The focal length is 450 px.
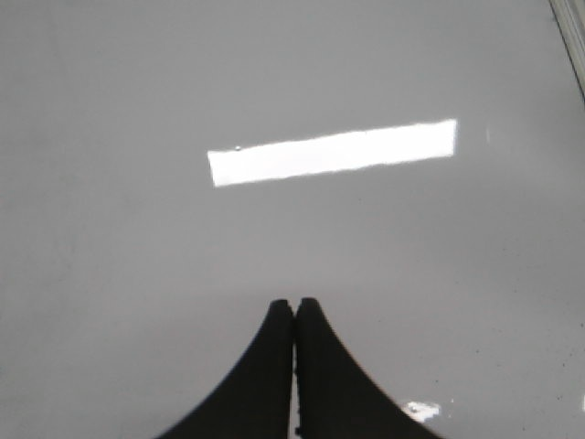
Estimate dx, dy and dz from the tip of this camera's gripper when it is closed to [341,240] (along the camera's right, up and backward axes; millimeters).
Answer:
(22, 16, -111)

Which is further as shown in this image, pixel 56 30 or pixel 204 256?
pixel 56 30

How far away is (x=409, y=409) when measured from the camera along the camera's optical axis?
7.79 inches

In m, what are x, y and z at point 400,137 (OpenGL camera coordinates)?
(0.058, 0.040, -0.246)

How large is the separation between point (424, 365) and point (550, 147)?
132mm

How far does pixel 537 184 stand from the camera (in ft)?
0.76

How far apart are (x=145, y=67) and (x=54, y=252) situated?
0.12m

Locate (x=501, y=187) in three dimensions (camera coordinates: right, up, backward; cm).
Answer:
(10.6, 1.2, -23.2)

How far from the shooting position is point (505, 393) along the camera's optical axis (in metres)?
0.20

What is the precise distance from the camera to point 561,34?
26.2 centimetres

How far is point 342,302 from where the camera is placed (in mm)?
217

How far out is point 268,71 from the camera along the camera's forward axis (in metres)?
0.27

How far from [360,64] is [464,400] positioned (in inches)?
7.26

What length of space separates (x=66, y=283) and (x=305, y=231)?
4.94 inches

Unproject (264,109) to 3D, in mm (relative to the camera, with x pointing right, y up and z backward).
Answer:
(-18, 58, -258)

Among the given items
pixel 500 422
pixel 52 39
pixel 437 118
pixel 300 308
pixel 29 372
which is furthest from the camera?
pixel 52 39

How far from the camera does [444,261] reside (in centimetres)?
22.1

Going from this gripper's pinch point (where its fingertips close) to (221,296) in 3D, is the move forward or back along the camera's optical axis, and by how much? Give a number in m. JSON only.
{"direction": "forward", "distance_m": 0.106}

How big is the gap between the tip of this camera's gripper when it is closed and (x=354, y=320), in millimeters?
102

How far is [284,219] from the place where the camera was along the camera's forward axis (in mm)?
234

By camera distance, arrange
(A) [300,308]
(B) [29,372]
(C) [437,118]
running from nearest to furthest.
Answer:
(A) [300,308], (B) [29,372], (C) [437,118]

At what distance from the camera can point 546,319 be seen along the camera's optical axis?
8.17 inches

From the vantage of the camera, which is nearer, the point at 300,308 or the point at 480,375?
the point at 300,308

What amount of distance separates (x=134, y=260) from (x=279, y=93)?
0.402 ft

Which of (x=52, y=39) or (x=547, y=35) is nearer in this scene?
(x=547, y=35)

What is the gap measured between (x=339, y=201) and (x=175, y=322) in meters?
0.10

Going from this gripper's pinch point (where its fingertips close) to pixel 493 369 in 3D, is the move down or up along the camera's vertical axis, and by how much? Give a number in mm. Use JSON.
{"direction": "down", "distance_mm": 39}
